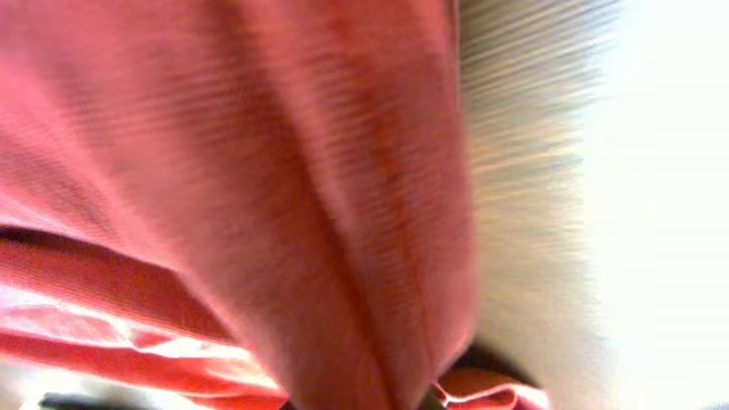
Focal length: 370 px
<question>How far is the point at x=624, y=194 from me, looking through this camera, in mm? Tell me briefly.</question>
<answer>Seen from the camera, the point at x=624, y=194 lies at a depth of 66 millimeters.</answer>
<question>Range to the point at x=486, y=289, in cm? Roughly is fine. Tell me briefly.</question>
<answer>The z-distance from the camera to the point at x=486, y=289 is 10 centimeters.</answer>
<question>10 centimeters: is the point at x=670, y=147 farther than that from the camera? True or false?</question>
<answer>False</answer>
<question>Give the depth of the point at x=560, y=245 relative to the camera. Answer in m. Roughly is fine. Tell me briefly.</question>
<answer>In camera coordinates, the point at x=560, y=245 has a depth of 0.08 meters.</answer>
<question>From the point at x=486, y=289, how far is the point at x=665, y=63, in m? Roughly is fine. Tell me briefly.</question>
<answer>A string stretched from the point at x=486, y=289 to the point at x=665, y=63 would measure 0.06 meters.</answer>
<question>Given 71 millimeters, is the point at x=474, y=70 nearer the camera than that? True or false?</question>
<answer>True</answer>
